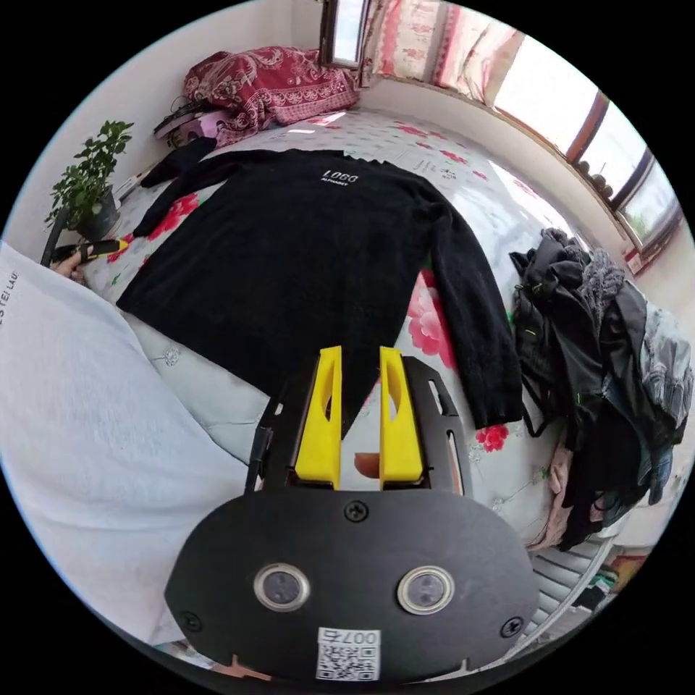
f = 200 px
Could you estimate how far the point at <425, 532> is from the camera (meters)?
0.038 m or so.
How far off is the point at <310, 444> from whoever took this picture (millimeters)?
Roughly 68 mm from the viewpoint.
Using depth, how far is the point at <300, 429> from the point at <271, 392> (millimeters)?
I get 181 mm.
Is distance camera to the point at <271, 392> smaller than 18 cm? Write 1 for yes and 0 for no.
0
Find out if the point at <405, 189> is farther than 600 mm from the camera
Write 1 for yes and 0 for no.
0
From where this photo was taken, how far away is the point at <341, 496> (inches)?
The point at <341, 496> sits about 1.9 in away.
